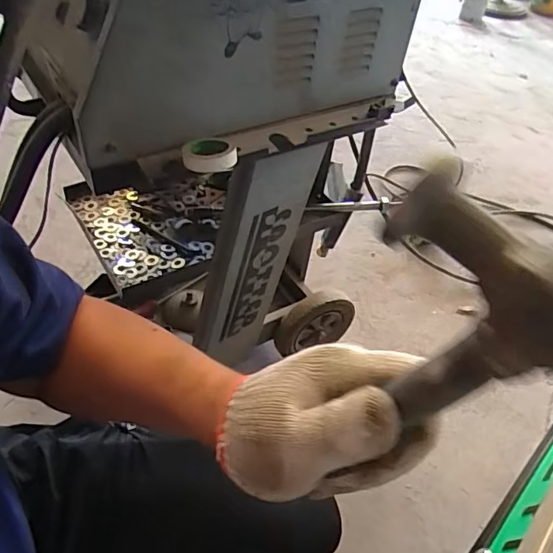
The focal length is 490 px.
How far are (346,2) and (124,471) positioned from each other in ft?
1.936

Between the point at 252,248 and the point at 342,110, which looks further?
the point at 252,248

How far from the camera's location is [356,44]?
24.19 inches

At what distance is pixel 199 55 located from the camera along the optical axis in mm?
505

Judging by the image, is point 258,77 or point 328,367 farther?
point 258,77

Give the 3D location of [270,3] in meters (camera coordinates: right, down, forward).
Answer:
(-0.006, -0.285, 0.512)

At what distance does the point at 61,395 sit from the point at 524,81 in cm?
266.9

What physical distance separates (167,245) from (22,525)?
0.470m

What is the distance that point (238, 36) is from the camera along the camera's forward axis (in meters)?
0.519

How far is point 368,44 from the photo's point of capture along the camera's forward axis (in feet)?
2.050

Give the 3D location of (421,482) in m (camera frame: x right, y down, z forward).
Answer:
(0.280, 0.399, 0.947)

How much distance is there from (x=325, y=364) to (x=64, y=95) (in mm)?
490

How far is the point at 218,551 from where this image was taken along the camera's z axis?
531 mm

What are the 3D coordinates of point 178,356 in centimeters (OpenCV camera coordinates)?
(-7.1, 5.8, 35.5)

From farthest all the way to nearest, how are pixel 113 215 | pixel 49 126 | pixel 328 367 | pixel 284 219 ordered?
1. pixel 113 215
2. pixel 284 219
3. pixel 49 126
4. pixel 328 367

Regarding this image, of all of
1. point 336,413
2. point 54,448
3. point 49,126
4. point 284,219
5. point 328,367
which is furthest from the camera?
point 284,219

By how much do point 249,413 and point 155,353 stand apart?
0.435 ft

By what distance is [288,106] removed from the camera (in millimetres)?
620

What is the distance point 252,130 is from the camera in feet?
1.968

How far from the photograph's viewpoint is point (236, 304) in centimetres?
87.3

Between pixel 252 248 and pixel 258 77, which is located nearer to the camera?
pixel 258 77

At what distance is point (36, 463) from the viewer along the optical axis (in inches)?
21.78

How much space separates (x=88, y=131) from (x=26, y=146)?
0.194 meters
